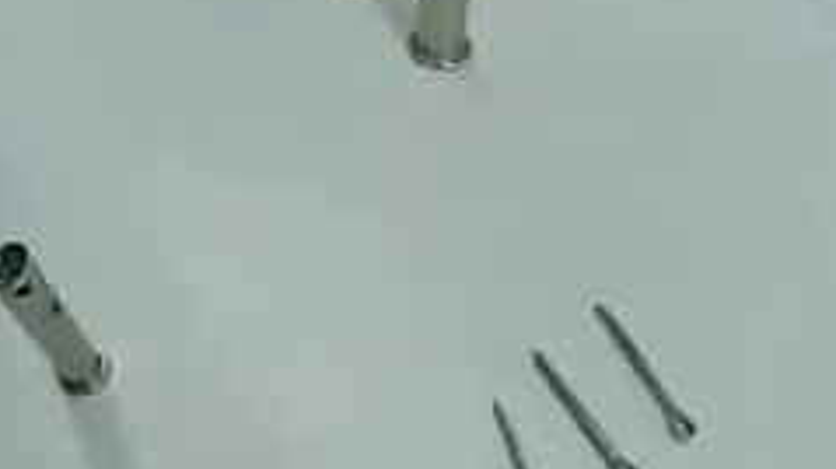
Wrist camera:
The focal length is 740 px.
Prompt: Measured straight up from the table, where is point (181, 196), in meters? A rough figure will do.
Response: 0.00

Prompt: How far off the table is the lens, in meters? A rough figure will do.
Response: 0.21

